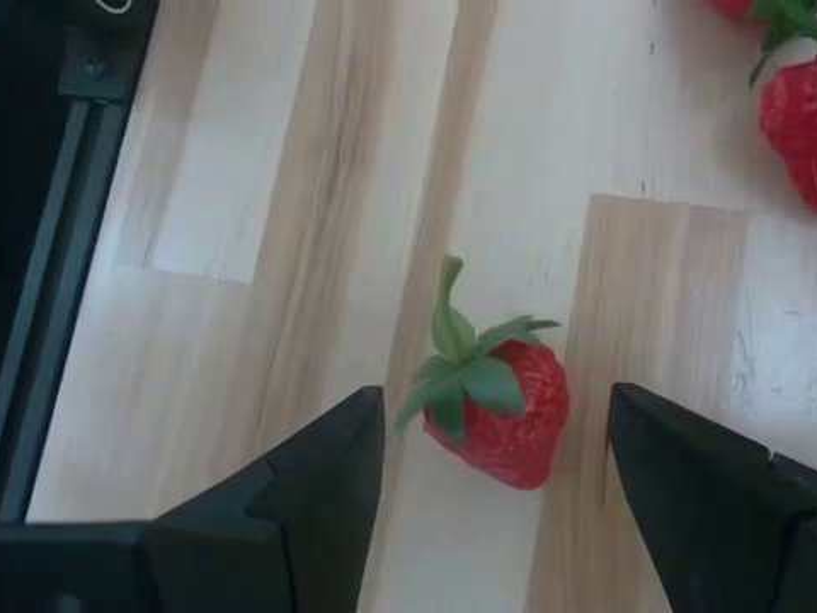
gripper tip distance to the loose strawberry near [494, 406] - 5 millimetres
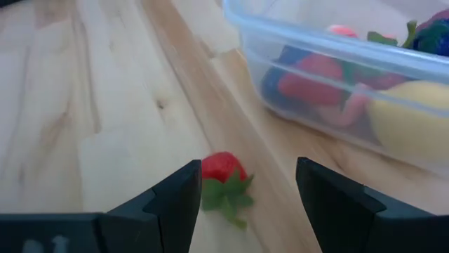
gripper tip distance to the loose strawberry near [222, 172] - 16 millimetres
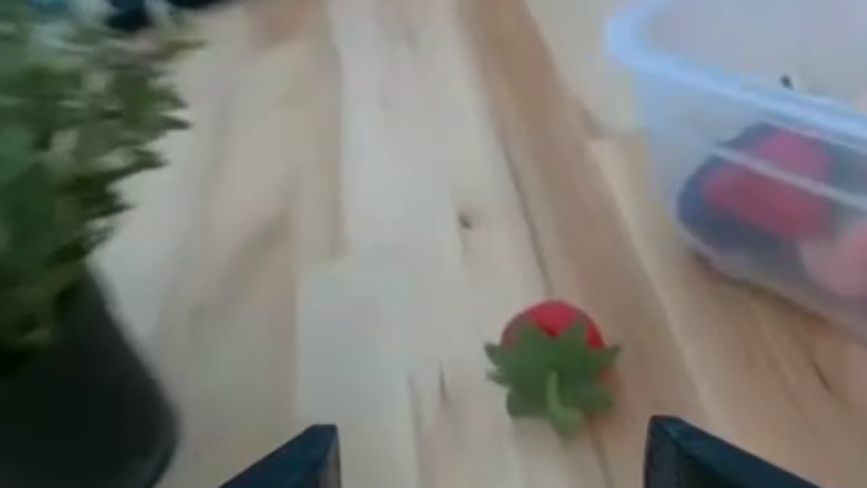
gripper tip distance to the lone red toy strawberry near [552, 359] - 103 millimetres
